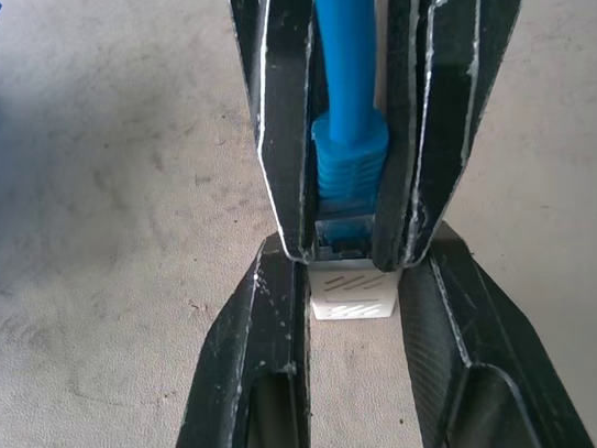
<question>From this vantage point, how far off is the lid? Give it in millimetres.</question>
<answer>I don't see any lid in this image.</answer>
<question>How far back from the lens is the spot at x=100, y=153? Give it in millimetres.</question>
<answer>~140mm</answer>
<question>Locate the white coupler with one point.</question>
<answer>x=345, y=294</answer>
